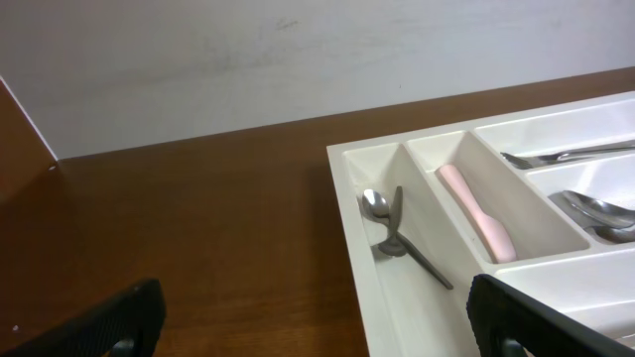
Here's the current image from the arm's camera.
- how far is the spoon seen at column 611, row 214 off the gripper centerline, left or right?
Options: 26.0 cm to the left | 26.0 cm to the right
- 26.0 cm to the right
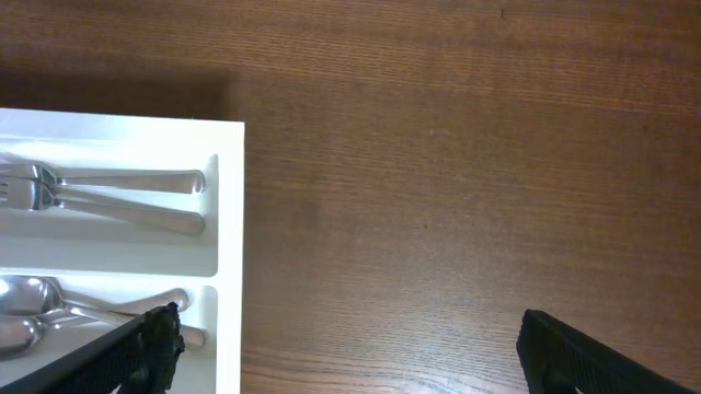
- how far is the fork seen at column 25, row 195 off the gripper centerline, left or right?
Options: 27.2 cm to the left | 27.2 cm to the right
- 27.2 cm to the left
